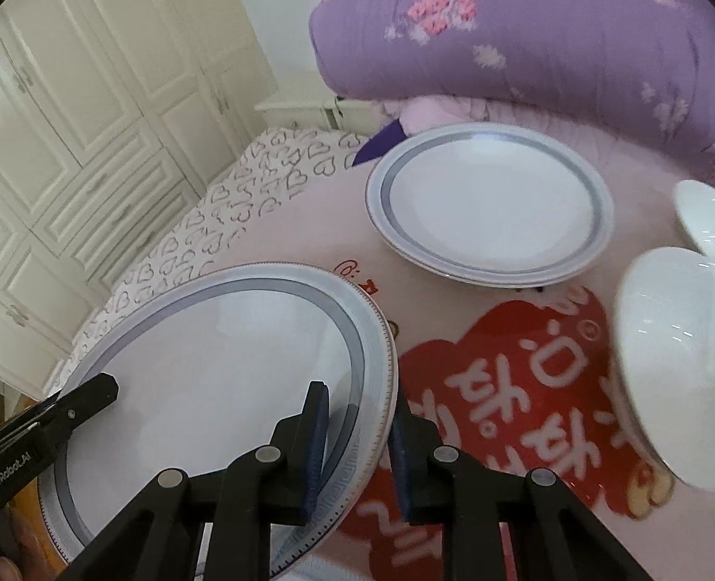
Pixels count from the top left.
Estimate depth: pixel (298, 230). approximately 0.292 meters
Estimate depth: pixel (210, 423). approximately 0.153 meters
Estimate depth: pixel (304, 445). approximately 0.080 meters
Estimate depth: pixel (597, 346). approximately 0.162 meters
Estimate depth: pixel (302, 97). approximately 1.233 meters
